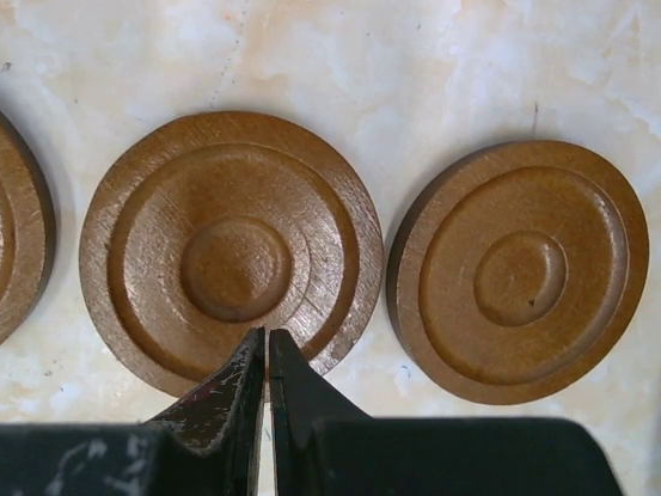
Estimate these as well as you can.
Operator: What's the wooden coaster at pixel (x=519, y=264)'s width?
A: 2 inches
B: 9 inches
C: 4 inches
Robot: C
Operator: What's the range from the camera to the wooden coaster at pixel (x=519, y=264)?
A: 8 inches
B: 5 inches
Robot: A
